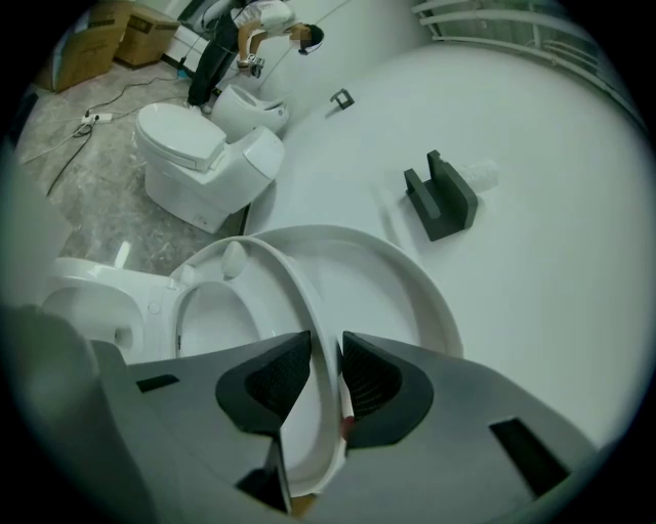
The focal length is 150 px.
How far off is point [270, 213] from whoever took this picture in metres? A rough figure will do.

roughly 0.82m

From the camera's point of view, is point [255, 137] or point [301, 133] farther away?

point [301, 133]

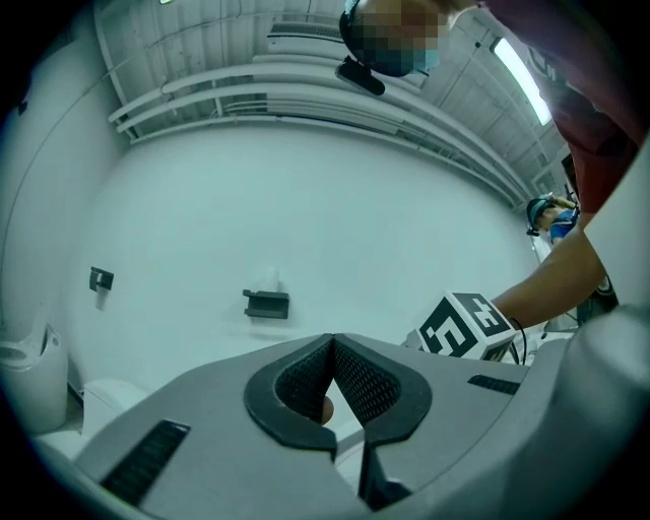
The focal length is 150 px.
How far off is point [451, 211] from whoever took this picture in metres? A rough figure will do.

roughly 1.11m

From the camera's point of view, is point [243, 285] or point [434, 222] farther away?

point [434, 222]

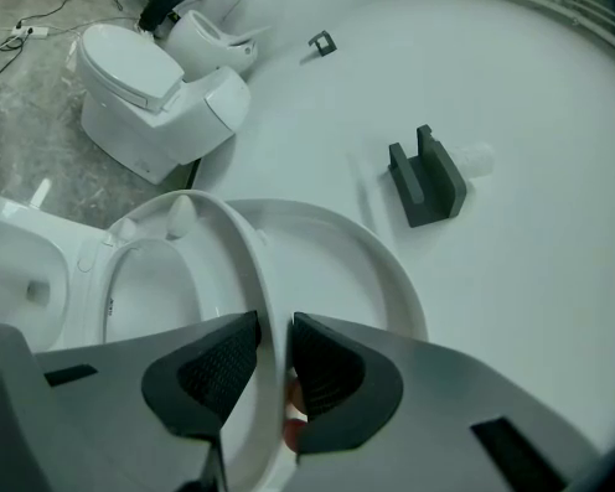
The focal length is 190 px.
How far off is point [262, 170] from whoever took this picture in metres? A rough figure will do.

roughly 0.64m

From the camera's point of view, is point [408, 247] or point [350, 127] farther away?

point [350, 127]

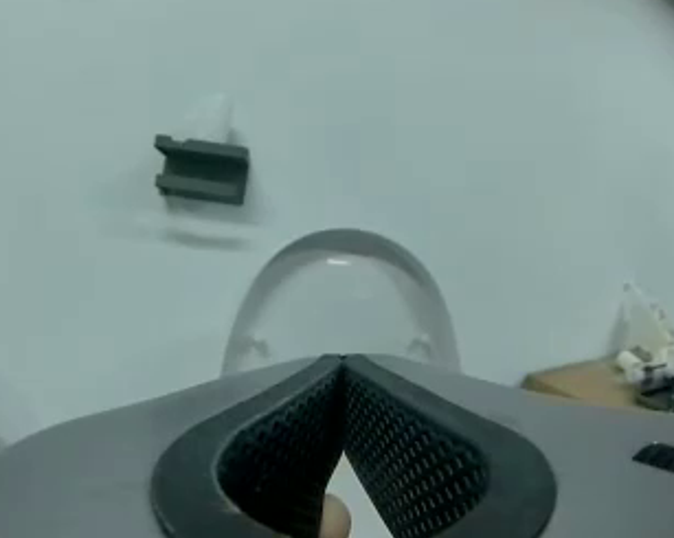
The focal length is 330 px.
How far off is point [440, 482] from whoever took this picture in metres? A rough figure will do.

roughly 0.07m

